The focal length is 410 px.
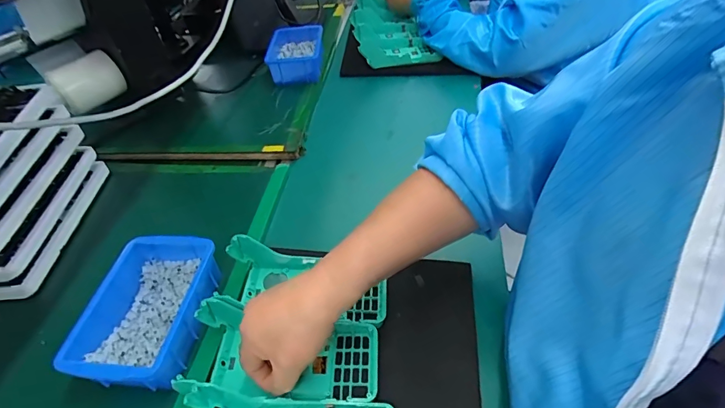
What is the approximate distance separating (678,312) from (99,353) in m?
0.441

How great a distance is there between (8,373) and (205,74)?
59.6 centimetres

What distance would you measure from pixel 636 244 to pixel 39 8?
2.385 feet

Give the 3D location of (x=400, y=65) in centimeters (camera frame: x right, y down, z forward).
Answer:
(7.5, -27.1, 79.3)

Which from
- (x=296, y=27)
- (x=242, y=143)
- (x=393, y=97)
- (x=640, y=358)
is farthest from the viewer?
(x=296, y=27)

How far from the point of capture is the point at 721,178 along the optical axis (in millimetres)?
164

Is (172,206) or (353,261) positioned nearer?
(353,261)

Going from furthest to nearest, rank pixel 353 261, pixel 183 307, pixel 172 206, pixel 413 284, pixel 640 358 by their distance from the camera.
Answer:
pixel 172 206 → pixel 413 284 → pixel 183 307 → pixel 353 261 → pixel 640 358

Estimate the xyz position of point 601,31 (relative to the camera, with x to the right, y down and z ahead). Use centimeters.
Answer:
(43.5, -31.4, 74.5)

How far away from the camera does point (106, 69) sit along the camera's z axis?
2.144ft

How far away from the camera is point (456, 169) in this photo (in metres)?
0.342

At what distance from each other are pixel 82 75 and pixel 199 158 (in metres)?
0.227

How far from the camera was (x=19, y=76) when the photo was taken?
0.672m

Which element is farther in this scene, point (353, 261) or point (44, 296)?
point (44, 296)

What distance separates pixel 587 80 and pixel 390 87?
1.717ft

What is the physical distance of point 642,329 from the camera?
0.673ft

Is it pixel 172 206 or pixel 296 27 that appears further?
pixel 296 27

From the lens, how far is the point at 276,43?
806mm

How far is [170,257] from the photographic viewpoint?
1.468 ft

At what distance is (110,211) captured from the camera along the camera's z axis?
566 mm

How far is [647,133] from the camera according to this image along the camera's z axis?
9.36 inches

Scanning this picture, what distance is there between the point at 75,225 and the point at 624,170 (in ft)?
2.024

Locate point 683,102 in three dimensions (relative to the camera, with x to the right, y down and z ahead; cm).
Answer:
(17.5, -5.6, 22.4)
